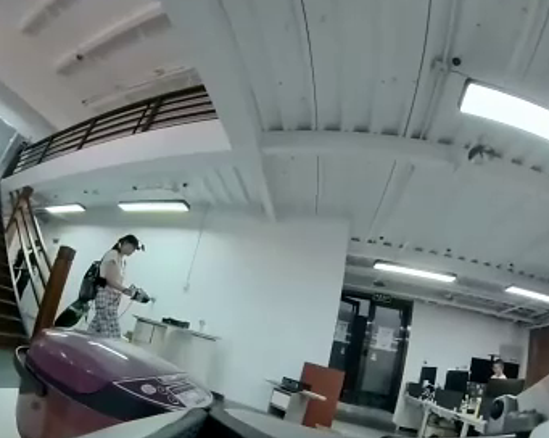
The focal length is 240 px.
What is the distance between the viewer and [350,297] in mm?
5167

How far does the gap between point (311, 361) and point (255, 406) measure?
823 millimetres

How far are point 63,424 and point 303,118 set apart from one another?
231.9 centimetres

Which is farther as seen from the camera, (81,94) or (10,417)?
(81,94)

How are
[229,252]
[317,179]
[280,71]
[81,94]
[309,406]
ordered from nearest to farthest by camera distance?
[280,71], [309,406], [317,179], [229,252], [81,94]

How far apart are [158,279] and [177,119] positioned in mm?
2153

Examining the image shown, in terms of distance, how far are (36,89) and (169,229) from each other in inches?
225.23

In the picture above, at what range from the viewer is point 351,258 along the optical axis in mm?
3942

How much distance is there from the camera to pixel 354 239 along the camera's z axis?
379.8cm

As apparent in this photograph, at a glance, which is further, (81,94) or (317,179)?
(81,94)

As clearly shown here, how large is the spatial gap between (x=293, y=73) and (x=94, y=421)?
6.882 ft

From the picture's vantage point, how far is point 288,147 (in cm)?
218.7

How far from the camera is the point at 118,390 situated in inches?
7.96

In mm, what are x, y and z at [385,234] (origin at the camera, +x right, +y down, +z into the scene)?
(1557, 163, 3503)

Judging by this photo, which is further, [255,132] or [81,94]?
[81,94]

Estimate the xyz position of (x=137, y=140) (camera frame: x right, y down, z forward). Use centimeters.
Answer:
(-151.6, -99.6, 260.1)

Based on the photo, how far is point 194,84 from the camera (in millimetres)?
5521

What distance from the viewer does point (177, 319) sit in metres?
2.778

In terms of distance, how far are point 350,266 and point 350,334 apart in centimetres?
169.2

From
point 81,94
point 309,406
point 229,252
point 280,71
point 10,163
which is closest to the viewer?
point 280,71

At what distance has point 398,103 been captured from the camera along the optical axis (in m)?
1.853

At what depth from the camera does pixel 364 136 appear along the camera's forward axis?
6.996 ft

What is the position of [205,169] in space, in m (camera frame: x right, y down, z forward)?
(-0.795, -0.609, 2.896)
